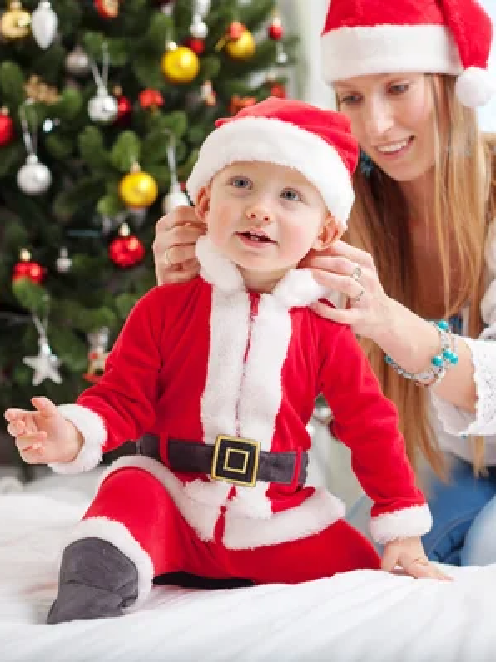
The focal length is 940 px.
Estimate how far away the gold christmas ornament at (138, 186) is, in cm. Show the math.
Opposite edges: (123, 176), (154, 203)
True size ≈ 9.1 cm
Apparent size = √((154 - 123)² + (203 - 176)²) = 41 px
Distance from the camera = focal length × true size / apparent size = 940 × 9.1 / 41 = 208.6 cm
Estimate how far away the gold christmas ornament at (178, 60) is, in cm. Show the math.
Opposite edges: (173, 42), (173, 83)
True size ≈ 9.4 cm
Apparent size = 83 - 42 = 41 px
Distance from the camera = focal length × true size / apparent size = 940 × 9.4 / 41 = 215.5 cm
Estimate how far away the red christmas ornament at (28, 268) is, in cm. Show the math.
Opposite edges: (21, 249), (41, 284)
True size ≈ 9.2 cm
Apparent size = √((41 - 21)² + (284 - 249)²) = 40 px
Distance from the camera = focal length × true size / apparent size = 940 × 9.2 / 40 = 216.2 cm
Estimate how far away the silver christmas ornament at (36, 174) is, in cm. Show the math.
Opposite edges: (21, 166), (46, 190)
True size ≈ 8.2 cm
Apparent size = √((46 - 21)² + (190 - 166)²) = 35 px
Distance from the camera = focal length × true size / apparent size = 940 × 8.2 / 35 = 220.2 cm
